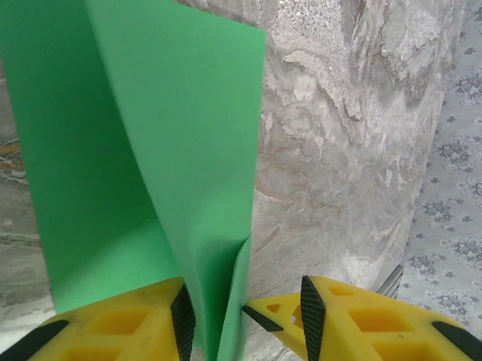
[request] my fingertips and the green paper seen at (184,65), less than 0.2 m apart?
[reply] yes
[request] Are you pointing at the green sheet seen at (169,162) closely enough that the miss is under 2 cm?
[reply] no
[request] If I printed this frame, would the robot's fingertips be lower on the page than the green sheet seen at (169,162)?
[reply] yes
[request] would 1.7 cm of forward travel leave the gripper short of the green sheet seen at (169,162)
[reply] yes
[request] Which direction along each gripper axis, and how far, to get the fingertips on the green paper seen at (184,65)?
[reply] 0.023 m left, 0.064 m up, 0.042 m forward
